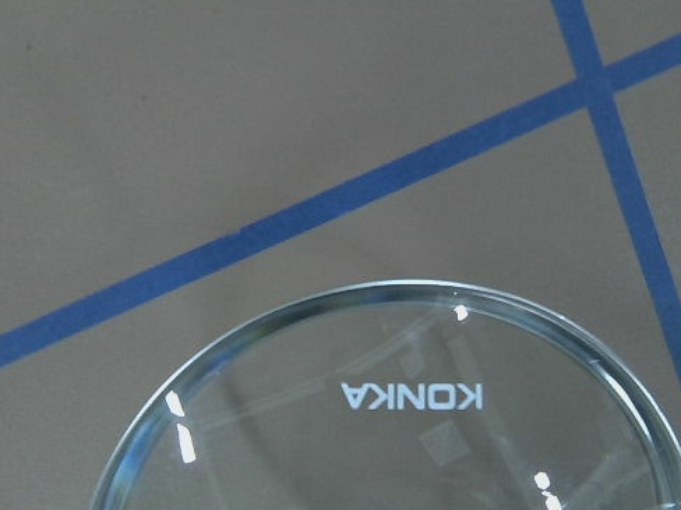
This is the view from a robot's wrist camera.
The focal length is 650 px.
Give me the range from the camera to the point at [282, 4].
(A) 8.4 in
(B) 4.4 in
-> (A) 8.4 in
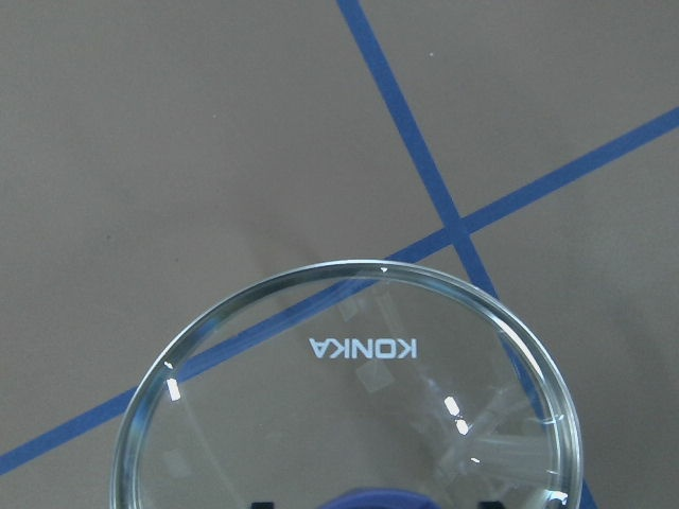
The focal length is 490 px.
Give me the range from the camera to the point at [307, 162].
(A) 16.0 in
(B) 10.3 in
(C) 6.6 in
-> (B) 10.3 in
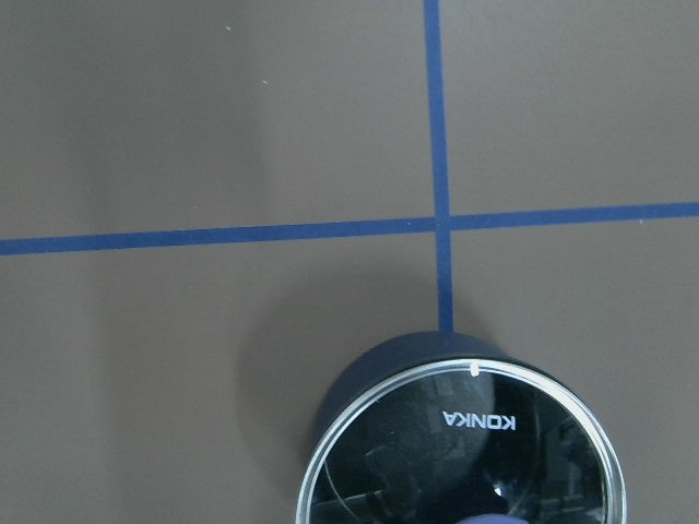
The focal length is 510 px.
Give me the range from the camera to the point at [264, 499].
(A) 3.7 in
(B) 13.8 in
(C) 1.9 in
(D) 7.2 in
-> (B) 13.8 in
